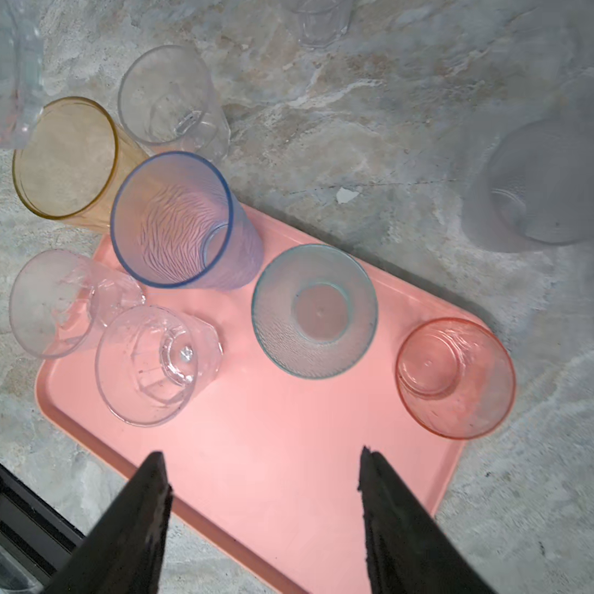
end effector move to the tray @ (289, 478) (L/R, U/D, F/B): 2.9 centimetres right, 22.1 centimetres down, 15.3 centimetres forward
